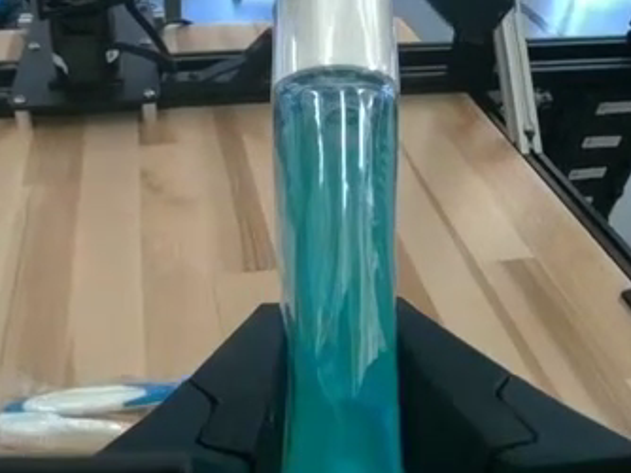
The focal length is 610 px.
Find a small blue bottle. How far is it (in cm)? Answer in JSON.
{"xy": [337, 48], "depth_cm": 9.9}
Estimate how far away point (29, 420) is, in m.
0.295
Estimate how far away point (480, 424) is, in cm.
6.3
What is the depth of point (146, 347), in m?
0.348
